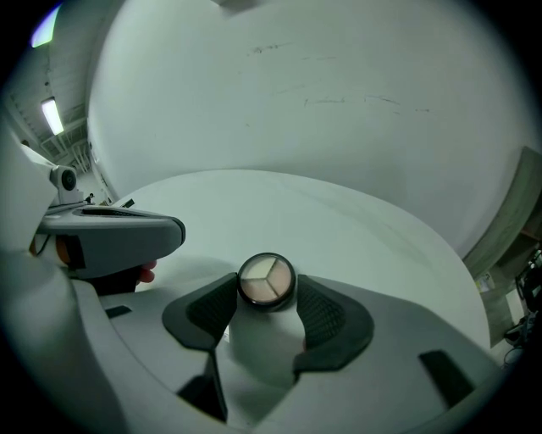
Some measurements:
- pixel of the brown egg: not visible
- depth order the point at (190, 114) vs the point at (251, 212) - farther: point at (190, 114)
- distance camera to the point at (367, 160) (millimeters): 258
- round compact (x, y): (265, 280)
